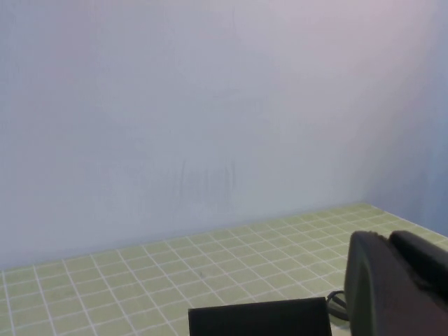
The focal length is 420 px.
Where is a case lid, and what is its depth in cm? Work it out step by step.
Position in the image: (259, 318)
Opposite edges: (188, 316), (328, 316)
Size in the image = 328 - 188 = 140 px
Physical size ≈ 16.3 cm
Depth = focal length * physical size / size in the image = 420 * 16.3 / 140 = 48.9 cm
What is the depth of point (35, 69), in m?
0.659
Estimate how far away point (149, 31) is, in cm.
72.0
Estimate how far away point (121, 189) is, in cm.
78.6
